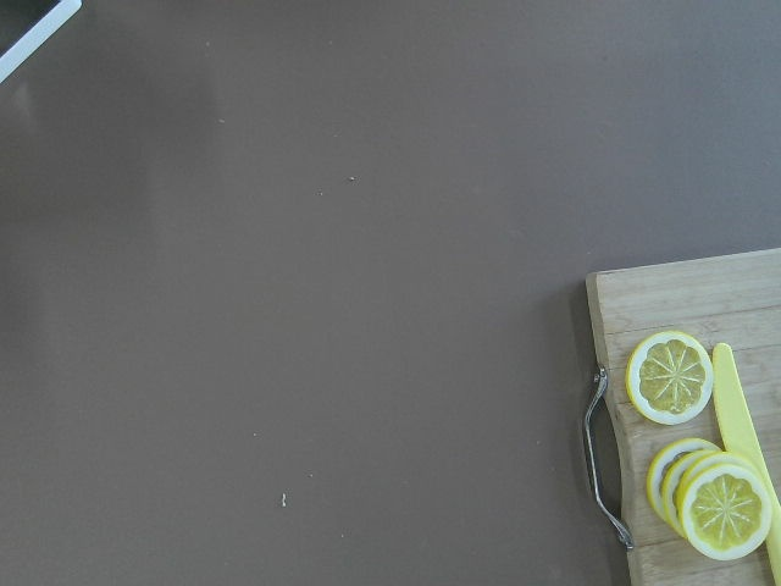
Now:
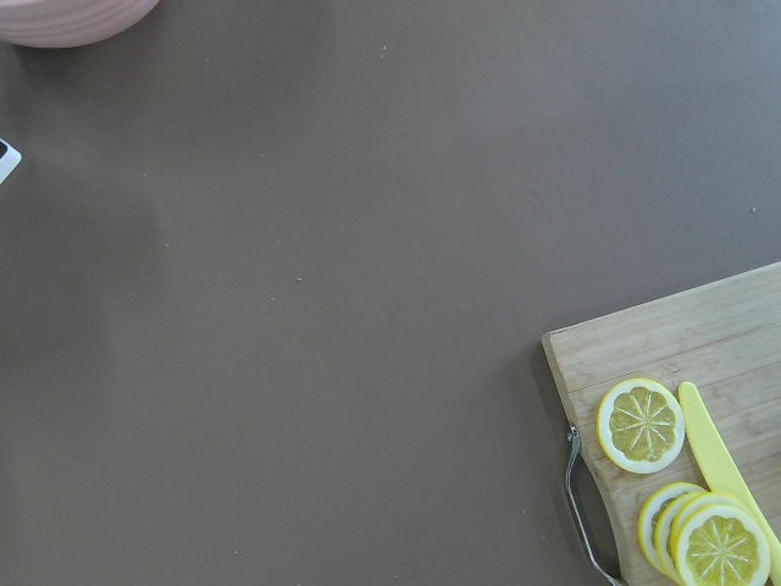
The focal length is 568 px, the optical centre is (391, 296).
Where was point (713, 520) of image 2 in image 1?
[723, 478]
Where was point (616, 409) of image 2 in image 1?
[649, 358]
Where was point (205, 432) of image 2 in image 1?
[239, 315]
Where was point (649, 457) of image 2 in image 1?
[672, 409]
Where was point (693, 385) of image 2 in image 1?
[729, 347]
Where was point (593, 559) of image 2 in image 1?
[598, 497]
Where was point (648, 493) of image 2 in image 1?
[664, 443]
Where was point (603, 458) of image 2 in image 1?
[626, 403]
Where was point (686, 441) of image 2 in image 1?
[711, 400]
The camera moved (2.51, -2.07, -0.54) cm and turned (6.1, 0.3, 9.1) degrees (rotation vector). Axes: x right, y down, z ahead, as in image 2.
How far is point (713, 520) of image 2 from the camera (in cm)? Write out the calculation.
Same point in image 1: (723, 478)
Lens distortion: small
With the camera's turn undone = (723, 478) rotated by (-6.1, -0.3, -9.1) degrees = (761, 489)
Parallax in x = 761 - 713 = 48 px
Pixels from centre = 761 - 391 = 370 px
Depth = (focal length * move right - pixels from centre * move ahead) / parallax = (568 * 2.51 - 370 * (-0.54)) / 48 = (1425.68 - (-199.8)) / 48 = 1625.48 / 48 = 33.9 cm
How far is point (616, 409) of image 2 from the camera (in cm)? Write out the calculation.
Same point in image 1: (649, 358)
Lens distortion: small
With the camera's turn undone = (649, 358) rotated by (-6.1, -0.3, -9.1) degrees = (660, 377)
Parallax in x = 660 - 616 = 44 px
Pixels from centre = 660 - 391 = 269 px
Depth = (focal length * move right - pixels from centre * move ahead) / parallax = (568 * 2.51 - 269 * (-0.54)) / 44 = (1425.68 - (-145.26)) / 44 = 1570.94 / 44 = 35.7 cm
